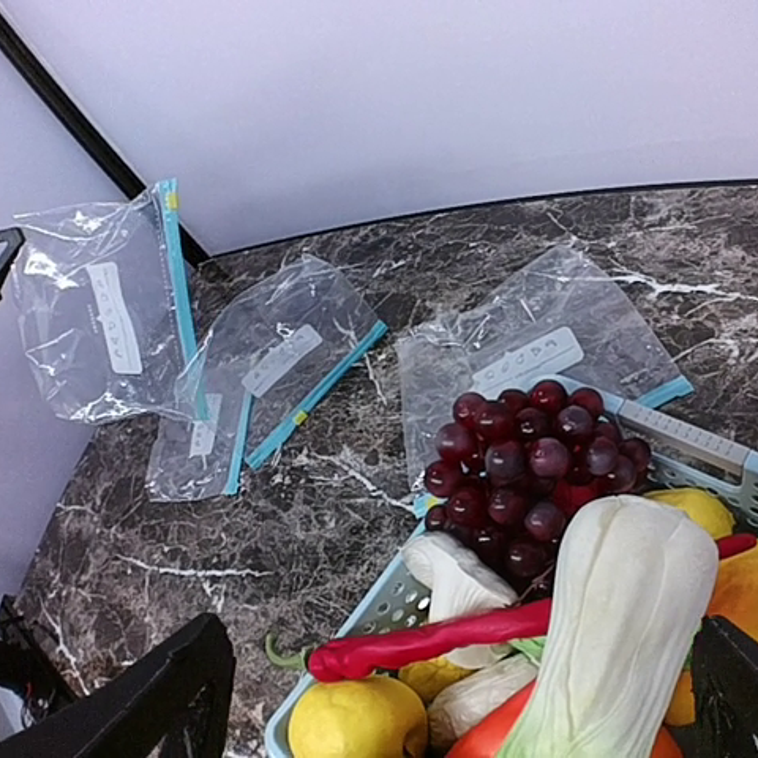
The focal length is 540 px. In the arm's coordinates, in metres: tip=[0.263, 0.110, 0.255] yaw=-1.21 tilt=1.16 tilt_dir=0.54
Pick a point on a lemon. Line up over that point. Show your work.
Lemon: at (371, 717)
Spot straight below the gripper: (573, 692)
Gap right in the image ~ -0.116 m
Gap up in the image ~ -0.003 m
Image right, in the arm's axes = (cos(yaw), sin(yaw)) = (cos(-1.21), sin(-1.21)) = (0.353, -0.936)
Image up, in the arm's axes = (-sin(yaw), cos(yaw)) = (0.936, 0.353)
Move = gap right * image right + gap up * image up = -0.116 * (0.353, -0.936) + (-0.003) * (0.936, 0.353) = (-0.044, 0.108) m
Target = tip + move = (0.263, 0.110) + (-0.044, 0.108) = (0.219, 0.218) m
Distance to move = sqrt((-0.044)**2 + 0.108**2) = 0.117 m
Already lined up (within 0.02 m)? 0.117 >= 0.02, so no
